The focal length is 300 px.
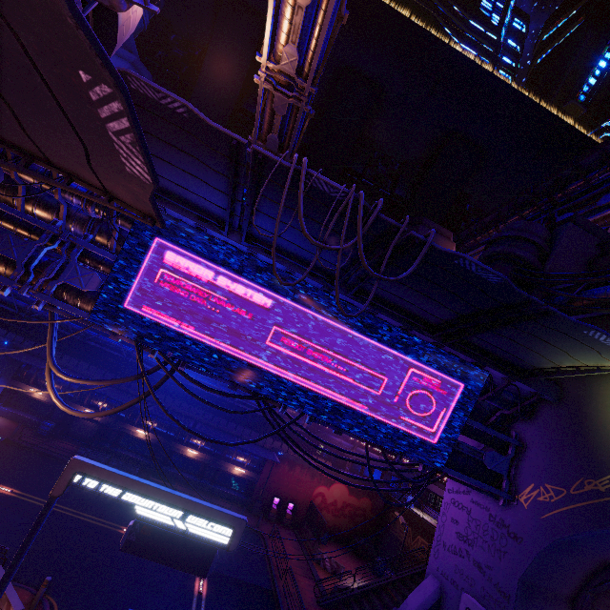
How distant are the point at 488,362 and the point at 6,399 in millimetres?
38336

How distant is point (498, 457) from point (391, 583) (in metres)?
15.2

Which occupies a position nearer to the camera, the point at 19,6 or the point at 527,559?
the point at 19,6

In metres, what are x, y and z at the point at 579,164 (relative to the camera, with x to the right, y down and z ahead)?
(30.63, -15.72, 34.09)

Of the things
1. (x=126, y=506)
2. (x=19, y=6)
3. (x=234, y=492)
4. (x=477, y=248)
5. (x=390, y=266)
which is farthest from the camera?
(x=477, y=248)

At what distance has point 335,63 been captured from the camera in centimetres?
5866

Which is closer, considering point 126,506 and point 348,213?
point 348,213

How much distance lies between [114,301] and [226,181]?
5561mm

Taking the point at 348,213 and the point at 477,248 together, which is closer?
the point at 348,213

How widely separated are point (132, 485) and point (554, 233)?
23.9 meters

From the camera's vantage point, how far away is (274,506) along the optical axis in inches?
1188

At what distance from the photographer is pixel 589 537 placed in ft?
33.7

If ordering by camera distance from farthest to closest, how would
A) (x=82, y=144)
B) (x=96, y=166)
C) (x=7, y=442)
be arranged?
(x=7, y=442) > (x=96, y=166) > (x=82, y=144)

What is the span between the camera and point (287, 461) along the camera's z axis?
31.8 m

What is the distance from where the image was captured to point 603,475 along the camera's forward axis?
1040 cm

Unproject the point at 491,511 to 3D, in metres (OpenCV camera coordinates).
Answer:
(8.17, 9.05, 13.38)

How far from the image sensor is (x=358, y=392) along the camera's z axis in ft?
37.5

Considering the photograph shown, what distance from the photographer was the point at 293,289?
1086cm

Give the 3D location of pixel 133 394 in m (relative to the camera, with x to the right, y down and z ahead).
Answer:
(-16.69, 8.69, 29.75)

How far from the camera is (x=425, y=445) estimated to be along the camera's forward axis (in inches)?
468

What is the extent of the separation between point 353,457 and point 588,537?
25.4m

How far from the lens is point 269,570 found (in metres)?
21.6

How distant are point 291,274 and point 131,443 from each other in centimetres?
2860
